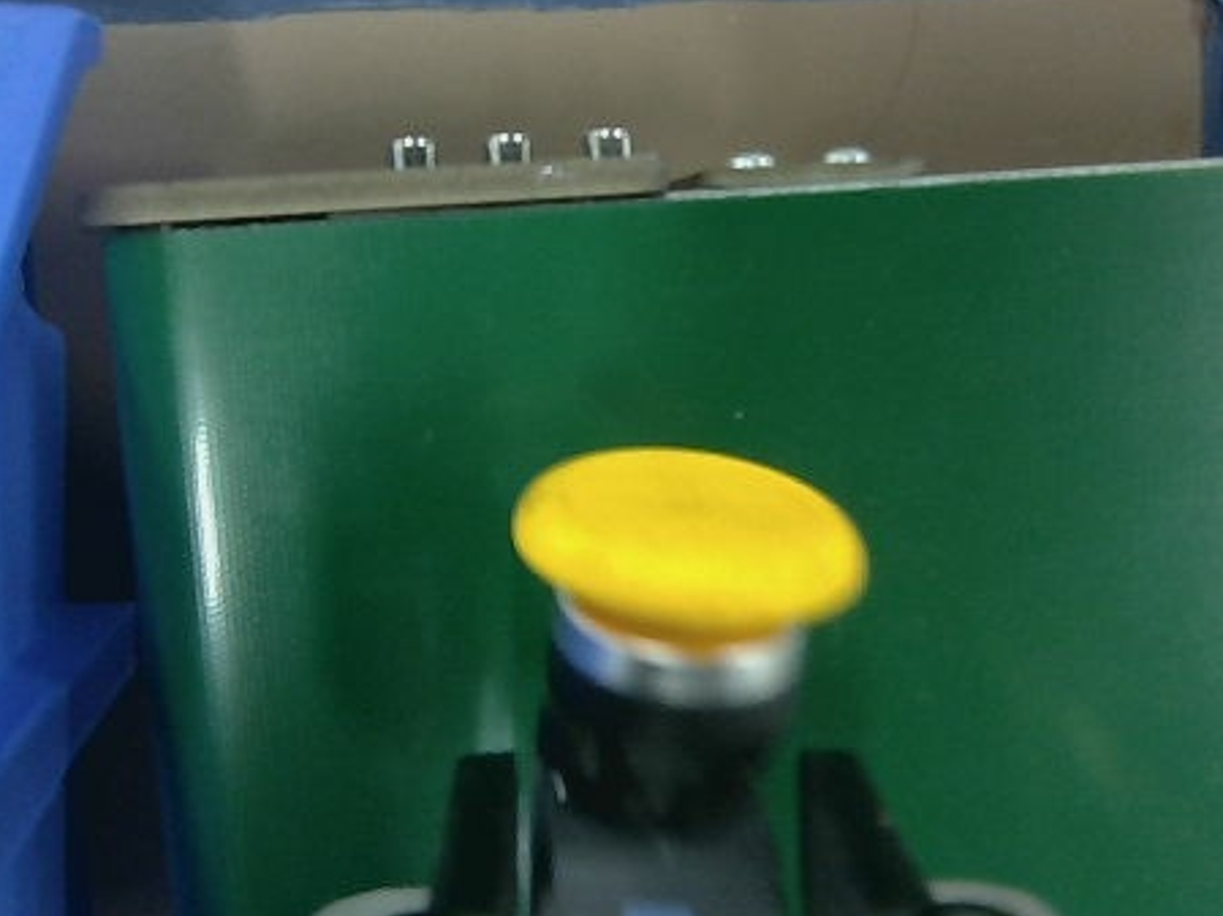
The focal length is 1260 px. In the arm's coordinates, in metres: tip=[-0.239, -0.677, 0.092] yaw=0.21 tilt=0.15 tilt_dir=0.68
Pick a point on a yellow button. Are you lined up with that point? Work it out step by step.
Yellow button: pixel (688, 547)
Spot straight below the gripper: (656, 834)
Offset right in the picture ≈ 0.001 m
Offset up in the picture ≈ 0.040 m
Picture right, in the arm's axes = (cos(yaw), sin(yaw)) = (cos(0.21), sin(0.21)) = (0.978, 0.208)
Picture up, in the arm's axes = (-sin(yaw), cos(yaw)) = (-0.208, 0.978)
Move = offset right * picture right + offset up * picture up = 0.001 * (0.978, 0.208) + 0.040 * (-0.208, 0.978) = (-0.007, 0.039) m
Goal = tip + move = (-0.239, -0.677) + (-0.007, 0.039) = (-0.246, -0.638) m
Distance to move = sqrt((-0.007)^2 + 0.039^2) = 0.040 m
Lined up (within 0.02 m)? 0.040 >= 0.02, so no
